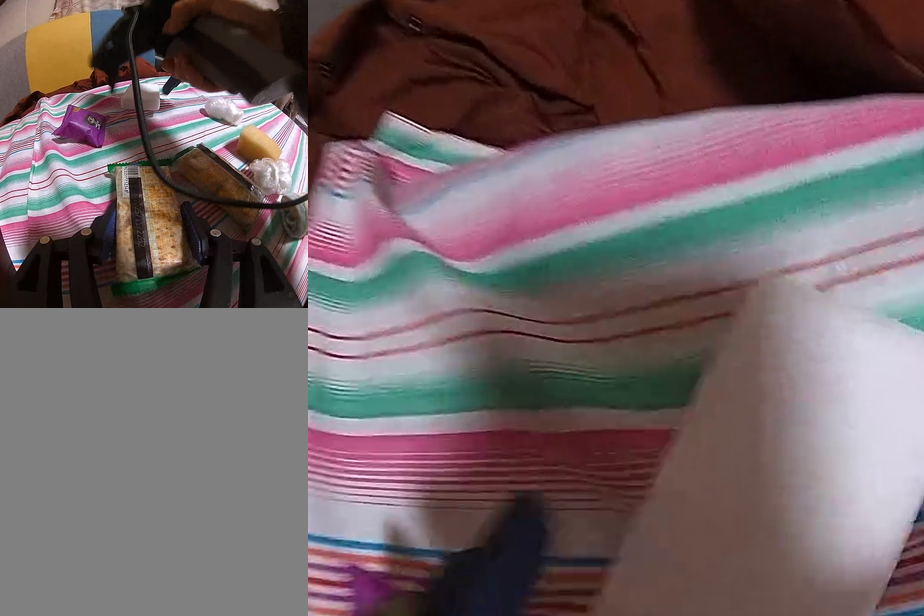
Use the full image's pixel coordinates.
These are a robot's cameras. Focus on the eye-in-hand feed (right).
Question: How far is the white block at x=790, y=496 from me, looking through this camera?
A: 220 millimeters B: 444 millimeters C: 54 millimeters D: 109 millimeters
Answer: D

Question: Looking at this photo, is point x=358, y=276 farther from the camera than point x=669, y=478?
A: No B: Yes
Answer: B

Question: distance from camera to point x=483, y=575?
A: 89 millimeters B: 44 millimeters
Answer: A

